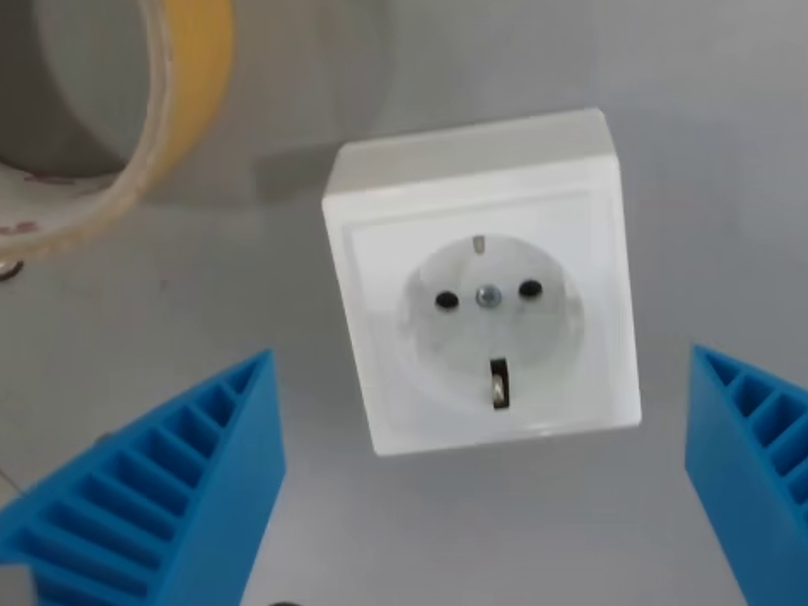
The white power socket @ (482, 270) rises 4.9 centimetres from the table.
